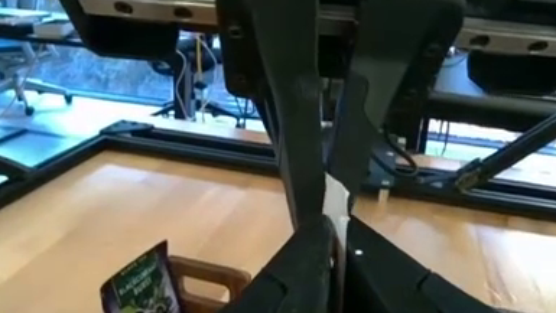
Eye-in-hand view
The camera is separated from the green-printed sachet at (139, 289) by 31.0cm.
Depth comparison of the spot at pixel (15, 250) and the spot at pixel (267, 287): the farther is the spot at pixel (15, 250).
In camera coordinates, the spot at pixel (410, 52) has a depth of 15.3cm.
In camera coordinates, the spot at pixel (189, 231) has a depth of 51.1cm.
Between the spot at pixel (15, 250) and the green-printed sachet at (139, 289), the distance is 22.1cm.
Seen from the camera, the spot at pixel (166, 32) lies at a depth of 18.7cm.
For the spot at pixel (298, 82) versus the spot at pixel (16, 13), the deeper object is the spot at pixel (16, 13).
